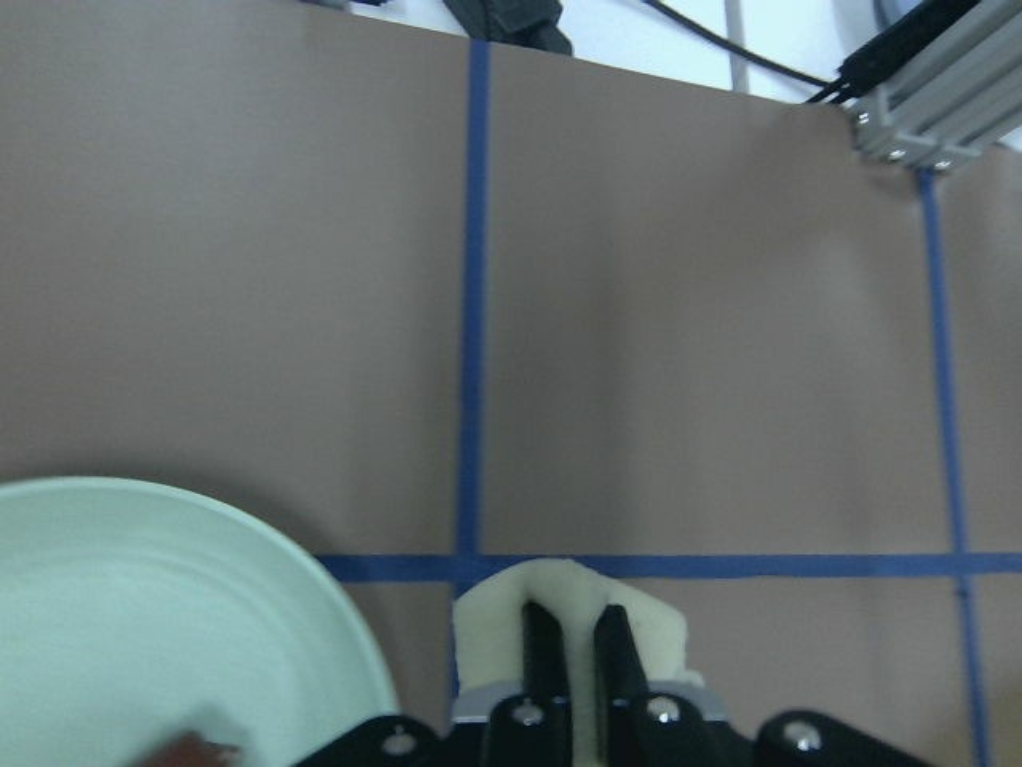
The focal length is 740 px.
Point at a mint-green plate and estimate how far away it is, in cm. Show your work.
Location: (162, 614)
Edge pixels: (198, 496), (198, 729)
Size in pixels = 729 − 496 = 233 px
Real size ≈ 7.7 cm
Depth = focal length × real size ÷ size in pixels = 740 × 7.7 ÷ 233 = 24.5 cm
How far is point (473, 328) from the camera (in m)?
0.305
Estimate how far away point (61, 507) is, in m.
0.227
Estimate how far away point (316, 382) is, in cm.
28.1
